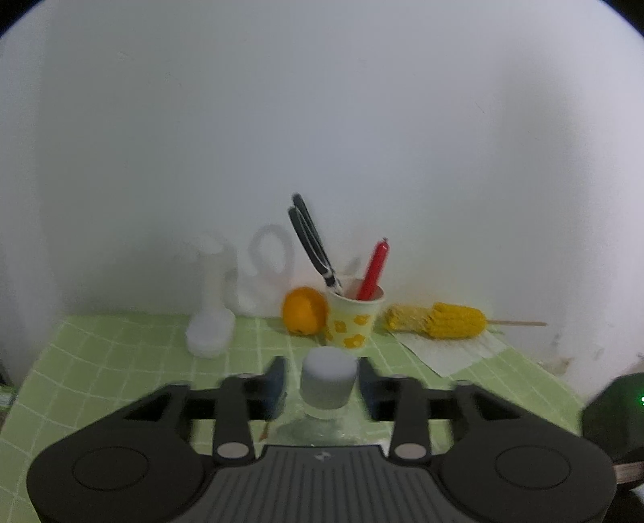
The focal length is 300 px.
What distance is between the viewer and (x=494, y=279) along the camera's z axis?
48.0 centimetres

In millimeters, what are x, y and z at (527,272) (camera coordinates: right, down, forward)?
(399, -27, 495)

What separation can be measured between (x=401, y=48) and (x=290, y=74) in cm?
15.3

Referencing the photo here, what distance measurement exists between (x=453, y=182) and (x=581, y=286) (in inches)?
20.87

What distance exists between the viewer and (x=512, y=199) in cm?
42.0

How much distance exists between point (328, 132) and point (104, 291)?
0.37m

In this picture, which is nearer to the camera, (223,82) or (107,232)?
(223,82)

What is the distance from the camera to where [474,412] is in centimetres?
7.2

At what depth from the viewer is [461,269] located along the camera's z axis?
1.491 feet

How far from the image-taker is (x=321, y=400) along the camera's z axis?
0.423ft

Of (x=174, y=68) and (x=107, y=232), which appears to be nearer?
(x=174, y=68)

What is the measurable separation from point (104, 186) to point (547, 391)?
63.8cm

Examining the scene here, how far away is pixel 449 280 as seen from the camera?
0.46 metres

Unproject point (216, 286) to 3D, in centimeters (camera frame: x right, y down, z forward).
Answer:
(-12.6, 0.0, 33.7)

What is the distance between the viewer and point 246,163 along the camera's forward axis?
329 mm

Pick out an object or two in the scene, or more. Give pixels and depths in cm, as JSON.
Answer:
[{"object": "corn cob", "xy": [443, 320], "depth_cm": 40.6}, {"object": "yellow-flowered paper cup", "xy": [352, 322], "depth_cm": 34.2}, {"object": "white cap", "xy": [329, 382], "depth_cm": 12.6}, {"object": "red stick", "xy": [374, 270], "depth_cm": 36.9}, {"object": "napkin", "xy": [455, 346], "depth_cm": 40.7}]

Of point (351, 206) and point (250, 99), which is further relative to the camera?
point (351, 206)

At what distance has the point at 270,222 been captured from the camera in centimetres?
36.6
